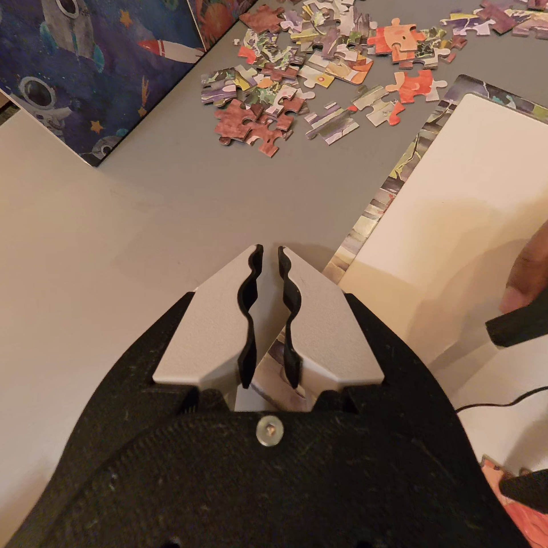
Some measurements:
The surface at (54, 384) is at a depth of 6 in.
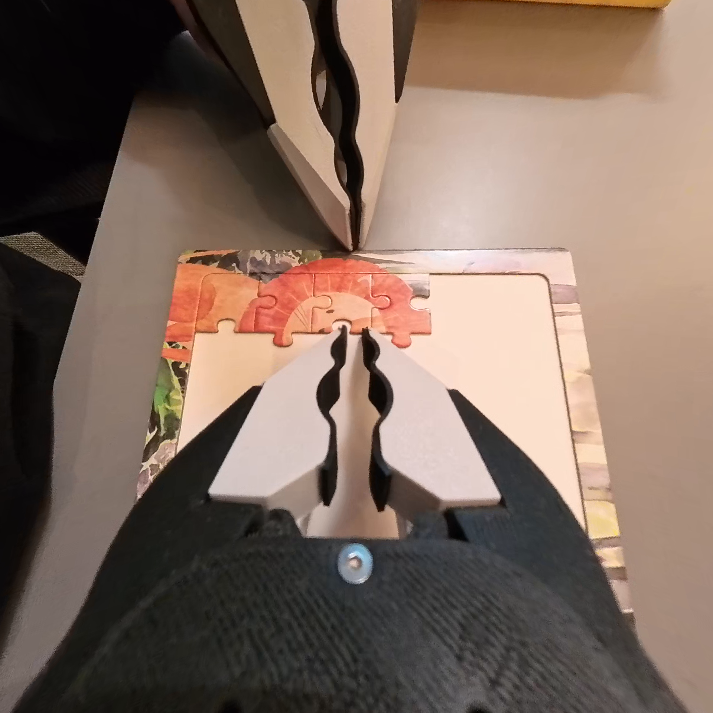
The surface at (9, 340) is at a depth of 6 in.
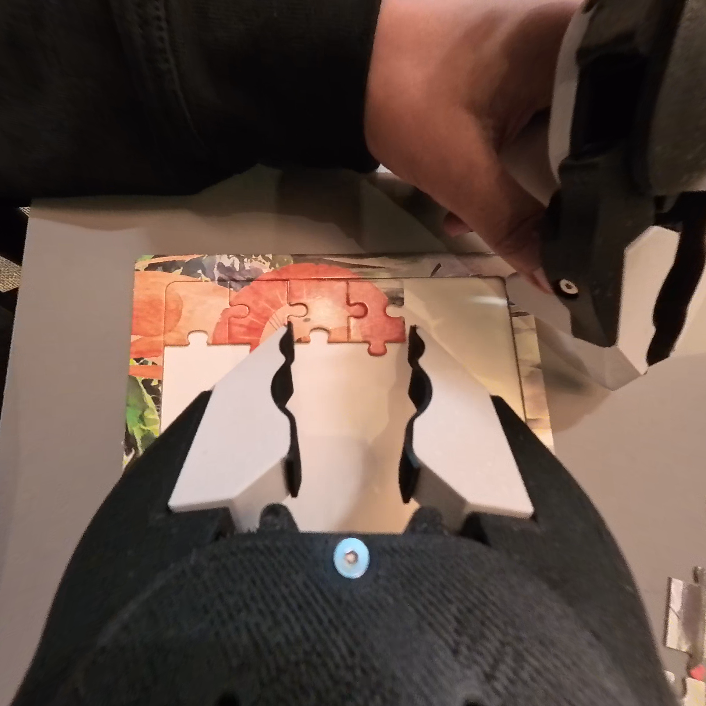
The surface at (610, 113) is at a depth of 3 in.
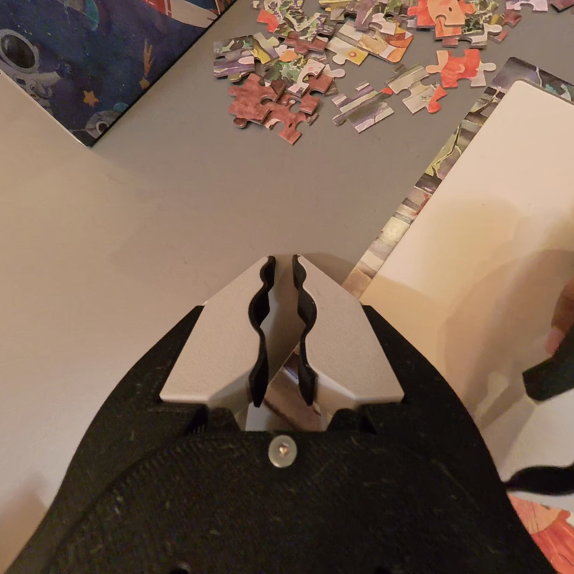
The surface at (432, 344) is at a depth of 6 in.
